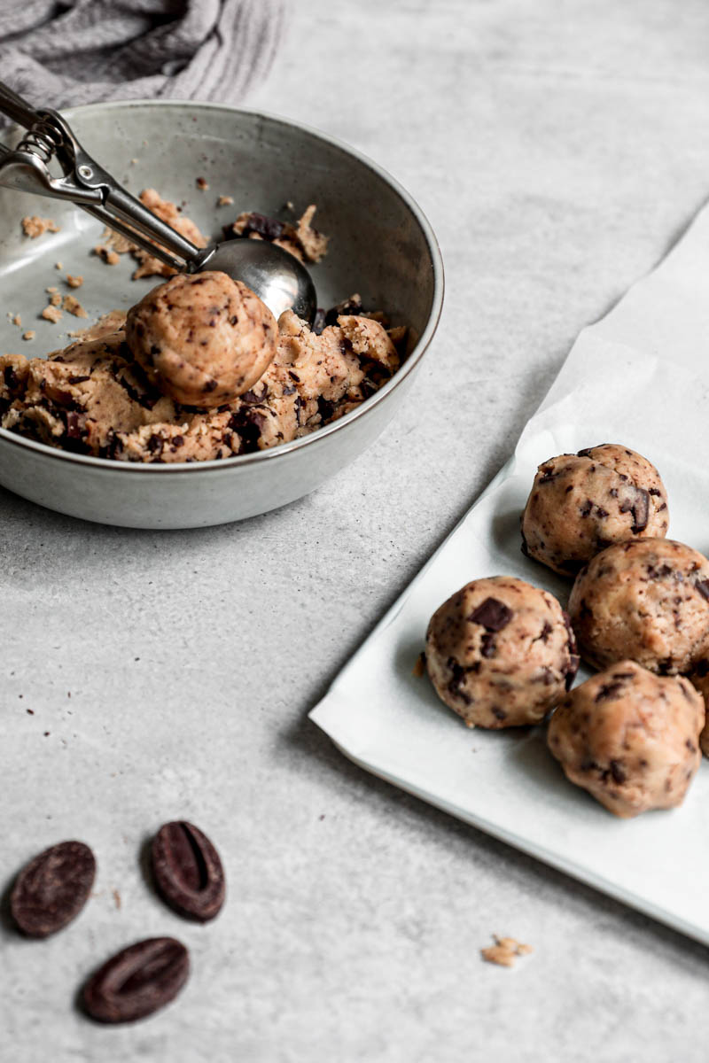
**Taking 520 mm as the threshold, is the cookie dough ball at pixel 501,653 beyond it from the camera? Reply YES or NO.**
NO

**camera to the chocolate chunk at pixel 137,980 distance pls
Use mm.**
369 mm

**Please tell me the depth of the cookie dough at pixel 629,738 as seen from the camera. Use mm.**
384 mm

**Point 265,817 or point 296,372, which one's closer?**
point 265,817

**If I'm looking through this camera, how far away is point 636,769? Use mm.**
383 mm

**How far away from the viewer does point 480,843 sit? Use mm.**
403 mm

